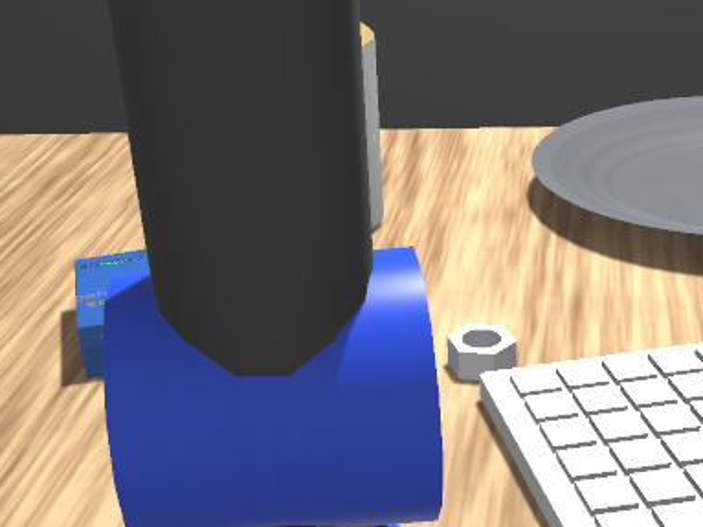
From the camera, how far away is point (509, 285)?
572 mm

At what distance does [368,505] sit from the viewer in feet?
0.89

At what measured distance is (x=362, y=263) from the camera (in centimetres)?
26.5

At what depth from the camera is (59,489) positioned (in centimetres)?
43.4

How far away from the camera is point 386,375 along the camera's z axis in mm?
261

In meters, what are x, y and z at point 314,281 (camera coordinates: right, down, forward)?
(-0.008, 0.004, 0.254)

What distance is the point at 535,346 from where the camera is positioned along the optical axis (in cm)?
51.6

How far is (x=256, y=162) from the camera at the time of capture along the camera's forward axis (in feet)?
0.78

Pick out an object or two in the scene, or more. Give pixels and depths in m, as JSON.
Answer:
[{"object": "nut", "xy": [479, 349], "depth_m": 0.488}]

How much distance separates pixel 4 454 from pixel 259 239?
0.855 feet

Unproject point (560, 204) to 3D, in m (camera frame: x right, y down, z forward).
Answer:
(0.117, -0.033, 0.660)

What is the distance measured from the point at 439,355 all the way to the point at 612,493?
13.8 cm

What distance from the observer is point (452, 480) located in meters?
0.43
